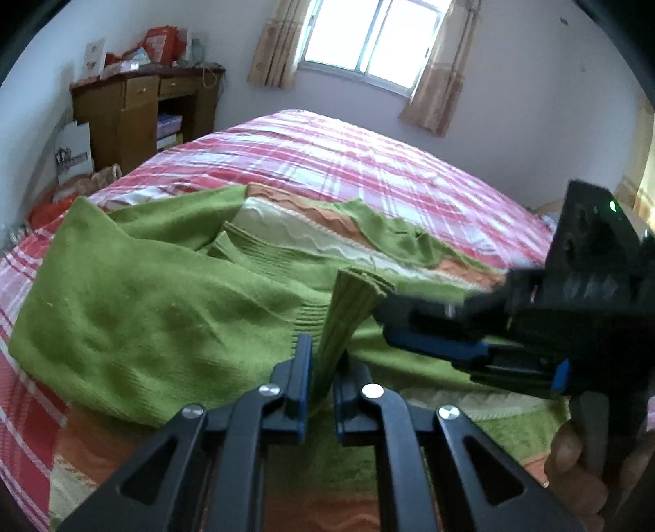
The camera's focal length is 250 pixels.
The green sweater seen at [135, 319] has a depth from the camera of 0.12 metres.
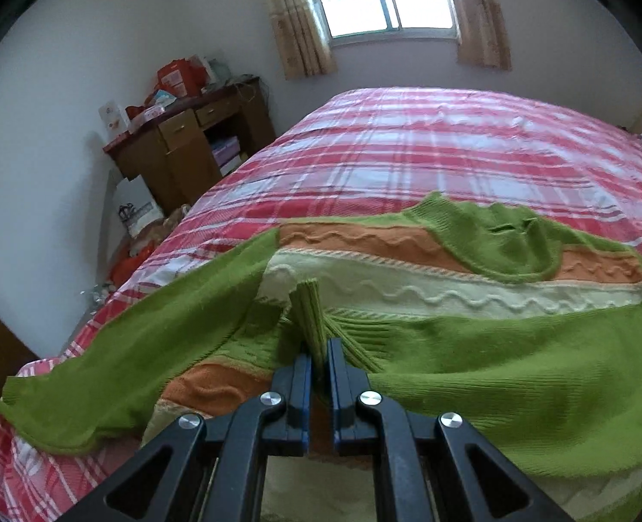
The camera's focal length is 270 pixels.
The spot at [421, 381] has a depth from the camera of 0.11 metres.
